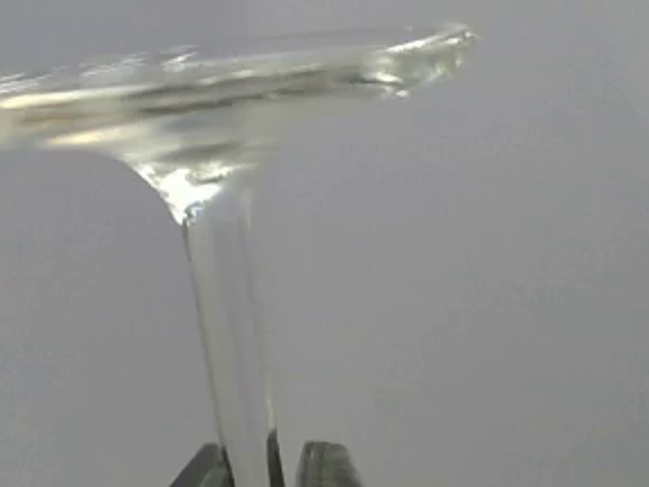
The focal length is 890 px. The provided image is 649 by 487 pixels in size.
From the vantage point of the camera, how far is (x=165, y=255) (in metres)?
0.734

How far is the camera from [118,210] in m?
0.732

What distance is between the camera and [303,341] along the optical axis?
2.397ft

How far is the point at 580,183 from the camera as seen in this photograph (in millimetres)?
725

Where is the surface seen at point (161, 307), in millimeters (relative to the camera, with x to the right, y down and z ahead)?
(-137, 54, 736)

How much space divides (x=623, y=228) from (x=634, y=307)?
0.066m

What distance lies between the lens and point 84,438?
744 mm

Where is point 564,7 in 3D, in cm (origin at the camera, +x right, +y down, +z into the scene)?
(18.7, -18.2, 71.9)

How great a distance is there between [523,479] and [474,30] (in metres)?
0.370

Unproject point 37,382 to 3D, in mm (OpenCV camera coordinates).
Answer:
(-245, 118, 741)

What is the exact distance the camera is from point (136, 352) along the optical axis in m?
0.739

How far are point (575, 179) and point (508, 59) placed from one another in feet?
0.358

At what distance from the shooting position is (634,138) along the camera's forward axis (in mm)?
724

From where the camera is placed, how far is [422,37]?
2.320 ft

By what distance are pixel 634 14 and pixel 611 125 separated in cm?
8.6

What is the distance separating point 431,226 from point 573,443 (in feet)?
0.721

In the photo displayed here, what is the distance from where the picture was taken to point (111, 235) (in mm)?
733

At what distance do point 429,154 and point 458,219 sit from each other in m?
0.057
